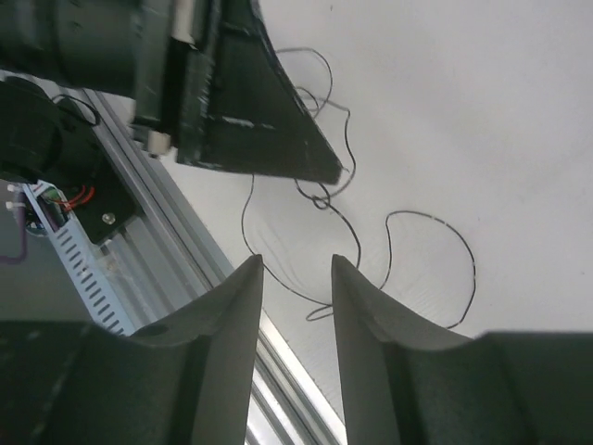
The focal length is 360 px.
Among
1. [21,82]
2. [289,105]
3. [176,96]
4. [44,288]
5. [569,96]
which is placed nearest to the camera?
[176,96]

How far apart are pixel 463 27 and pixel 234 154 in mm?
366

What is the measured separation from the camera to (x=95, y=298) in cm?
40.9

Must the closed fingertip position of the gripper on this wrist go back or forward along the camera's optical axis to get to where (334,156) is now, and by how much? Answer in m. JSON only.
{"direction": "forward", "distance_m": 0.045}

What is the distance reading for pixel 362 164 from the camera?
1.277ft

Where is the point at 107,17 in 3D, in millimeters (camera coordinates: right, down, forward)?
(-75, -79, 138)

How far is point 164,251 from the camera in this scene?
0.41 m

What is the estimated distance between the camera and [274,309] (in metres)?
0.38

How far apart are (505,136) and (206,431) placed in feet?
1.32

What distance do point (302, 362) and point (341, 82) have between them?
12.16 inches

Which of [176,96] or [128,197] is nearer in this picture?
[176,96]

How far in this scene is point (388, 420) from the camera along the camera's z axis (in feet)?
0.21

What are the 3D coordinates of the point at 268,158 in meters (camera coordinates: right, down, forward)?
(-0.016, -0.032, 0.179)

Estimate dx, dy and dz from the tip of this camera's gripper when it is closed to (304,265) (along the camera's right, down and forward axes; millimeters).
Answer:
(6, 28, 229)

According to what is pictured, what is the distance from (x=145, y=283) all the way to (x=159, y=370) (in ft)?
1.29

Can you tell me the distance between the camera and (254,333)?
0.12 m

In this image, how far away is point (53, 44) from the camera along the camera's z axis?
14.1cm

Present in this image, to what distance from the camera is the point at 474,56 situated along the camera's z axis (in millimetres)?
394

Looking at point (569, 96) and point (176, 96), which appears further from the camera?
point (569, 96)

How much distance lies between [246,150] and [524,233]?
1.017 ft

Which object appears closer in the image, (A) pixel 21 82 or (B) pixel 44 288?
(A) pixel 21 82

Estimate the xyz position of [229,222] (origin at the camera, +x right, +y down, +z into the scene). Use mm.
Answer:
(-78, 0, 400)

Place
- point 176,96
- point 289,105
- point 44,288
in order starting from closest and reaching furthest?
point 176,96
point 289,105
point 44,288

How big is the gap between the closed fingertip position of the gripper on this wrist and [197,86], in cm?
8.5

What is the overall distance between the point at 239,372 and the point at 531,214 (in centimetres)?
36.2

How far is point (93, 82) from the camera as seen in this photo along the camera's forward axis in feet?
0.51

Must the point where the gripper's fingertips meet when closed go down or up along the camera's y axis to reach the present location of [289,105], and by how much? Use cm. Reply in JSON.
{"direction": "up", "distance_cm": 7.5}
